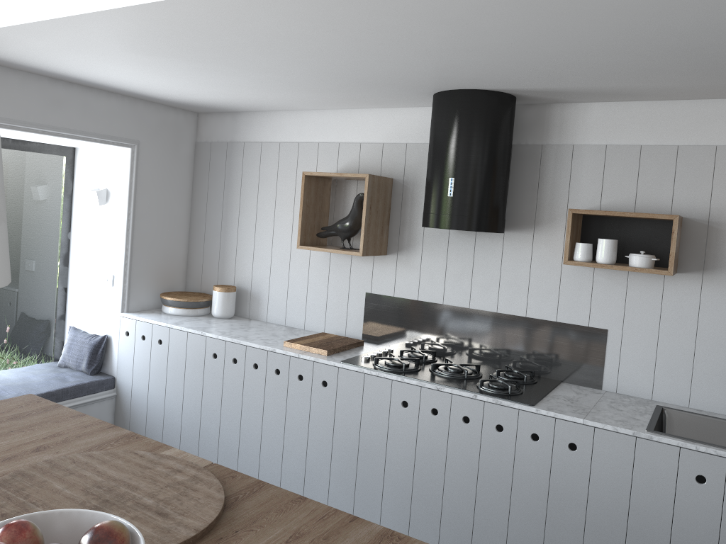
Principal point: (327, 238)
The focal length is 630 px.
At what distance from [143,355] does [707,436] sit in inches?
121

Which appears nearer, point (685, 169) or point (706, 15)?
point (706, 15)

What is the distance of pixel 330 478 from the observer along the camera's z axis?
3.22m

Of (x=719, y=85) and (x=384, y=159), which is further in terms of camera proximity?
(x=384, y=159)

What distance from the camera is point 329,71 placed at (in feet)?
9.34

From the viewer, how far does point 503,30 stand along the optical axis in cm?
204

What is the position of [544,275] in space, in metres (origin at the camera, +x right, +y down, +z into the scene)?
(1.11, 0.19, 3.20)

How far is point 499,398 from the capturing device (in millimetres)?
2766

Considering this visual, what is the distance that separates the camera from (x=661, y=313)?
9.59 feet

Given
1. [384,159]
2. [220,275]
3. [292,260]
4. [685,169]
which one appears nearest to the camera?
[685,169]

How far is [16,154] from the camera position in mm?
4027

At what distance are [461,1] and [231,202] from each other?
2785 mm

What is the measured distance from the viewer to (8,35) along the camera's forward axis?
2.61 meters

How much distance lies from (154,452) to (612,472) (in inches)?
70.6

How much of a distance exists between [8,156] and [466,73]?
294 centimetres

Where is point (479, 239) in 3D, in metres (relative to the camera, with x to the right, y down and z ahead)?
(0.82, 0.00, 3.38)

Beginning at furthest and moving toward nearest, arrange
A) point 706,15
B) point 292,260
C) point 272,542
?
point 292,260 → point 706,15 → point 272,542

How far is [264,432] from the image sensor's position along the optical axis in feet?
11.3

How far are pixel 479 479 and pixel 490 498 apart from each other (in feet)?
0.29

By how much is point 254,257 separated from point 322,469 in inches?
60.0

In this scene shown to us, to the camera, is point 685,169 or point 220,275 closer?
point 685,169

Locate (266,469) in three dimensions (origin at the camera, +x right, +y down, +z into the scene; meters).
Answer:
(-0.33, 1.27, 3.44)

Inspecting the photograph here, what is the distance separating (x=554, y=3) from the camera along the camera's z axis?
1761 millimetres
